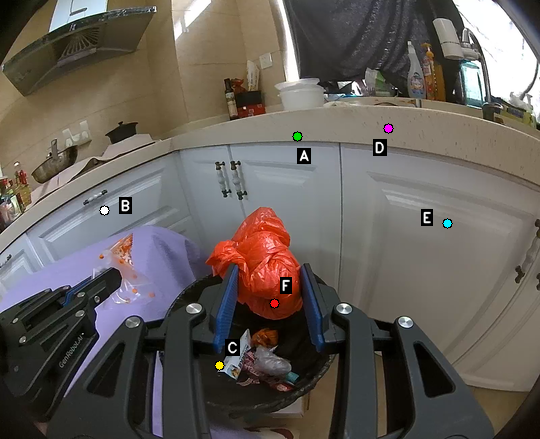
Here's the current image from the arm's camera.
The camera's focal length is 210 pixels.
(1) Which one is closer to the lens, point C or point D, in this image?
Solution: point D
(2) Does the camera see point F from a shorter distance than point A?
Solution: yes
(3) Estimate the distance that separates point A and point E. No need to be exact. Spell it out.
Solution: thirty-one centimetres
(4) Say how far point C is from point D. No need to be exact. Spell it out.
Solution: forty-seven centimetres
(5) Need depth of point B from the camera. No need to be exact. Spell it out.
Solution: sixty-four centimetres
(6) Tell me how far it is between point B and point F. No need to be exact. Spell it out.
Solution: eighty-six centimetres
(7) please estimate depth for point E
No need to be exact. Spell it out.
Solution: twenty-four centimetres
